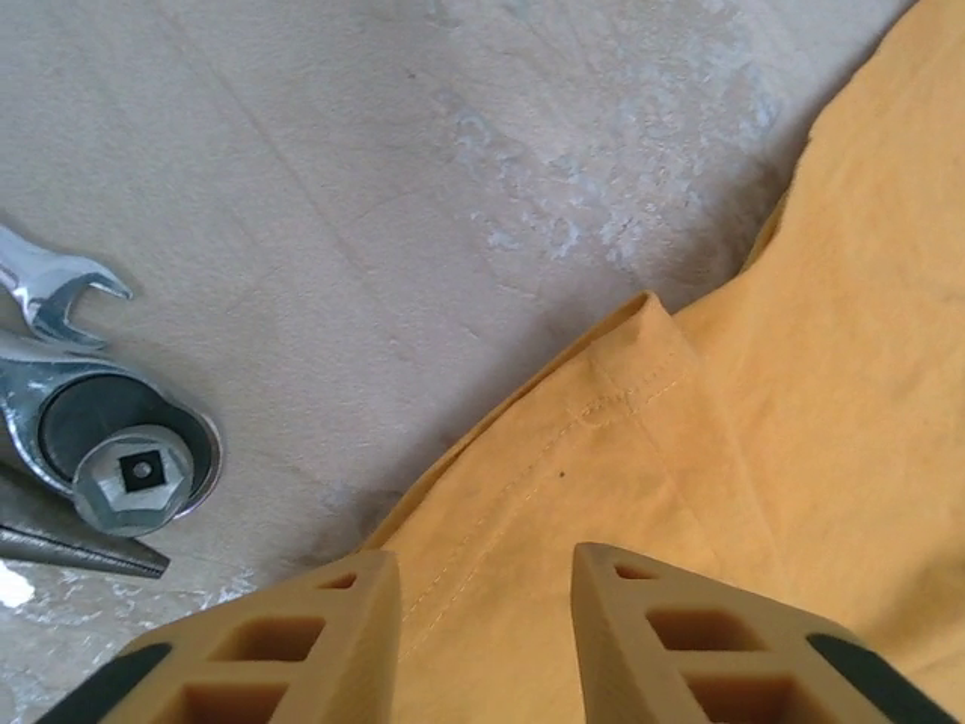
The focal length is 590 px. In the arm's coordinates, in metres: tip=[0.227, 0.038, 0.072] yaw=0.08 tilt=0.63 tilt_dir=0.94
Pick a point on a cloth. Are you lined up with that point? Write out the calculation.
Cloth: at (762, 438)
Going straight down, the gripper lands at: (379, 495)
Gap right in the image ≈ 0.132 m
Gap up in the image ≈ 0.008 m
Image right, in the arm's axes = (cos(yaw), sin(yaw)) = (cos(0.08), sin(0.08)) = (0.997, 0.080)
Image up, in the arm's axes = (-sin(yaw), cos(yaw)) = (-0.080, 0.997)
Move = gap right * image right + gap up * image up = 0.132 * (0.997, 0.080) + 0.008 * (-0.080, 0.997) = (0.131, 0.019) m
Target = tip + move = (0.227, 0.038) + (0.131, 0.019) = (0.358, 0.057) m
Length of the move = sqrt(0.131^2 + 0.019^2) = 0.132 m
Lined up (within 0.02 m)? 0.132 >= 0.02, so no
